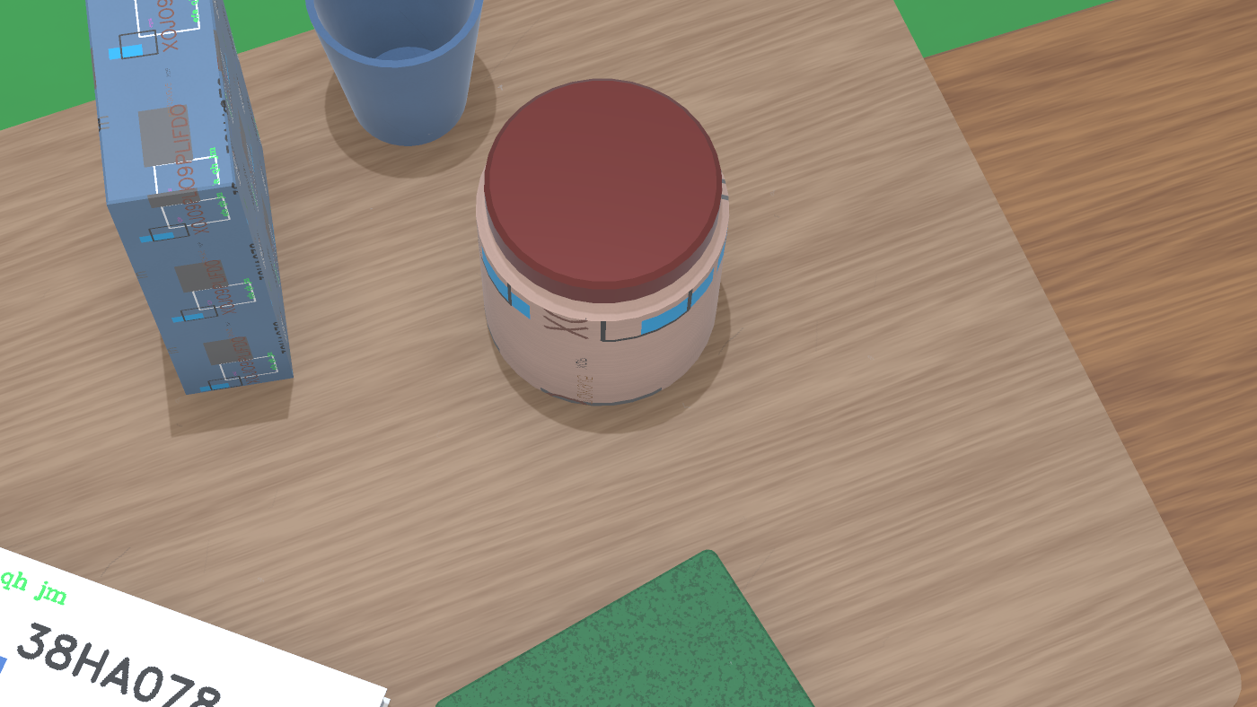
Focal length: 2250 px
the box at pixel (189, 187) depth value: 70.0 centimetres
camera range to the cup at pixel (404, 86): 82.8 centimetres
3D dist the cup at pixel (404, 86) to the surface at (527, 575): 18.5 centimetres
